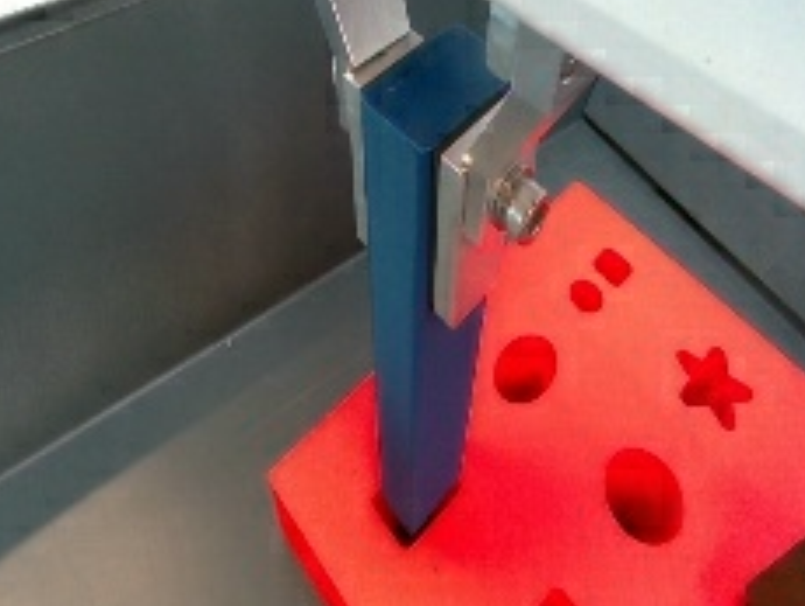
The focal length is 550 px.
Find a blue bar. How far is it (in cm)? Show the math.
Location: (425, 369)
Endpoints: (434, 40), (434, 513)
Apparent span = 513 - 40 = 473 px
Real span ≈ 14.7 cm
Depth = focal length * real span / apparent span = 550 * 14.7 / 473 = 17.1 cm
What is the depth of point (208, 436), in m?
0.303
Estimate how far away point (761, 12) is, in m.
0.061
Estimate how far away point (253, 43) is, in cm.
26.9
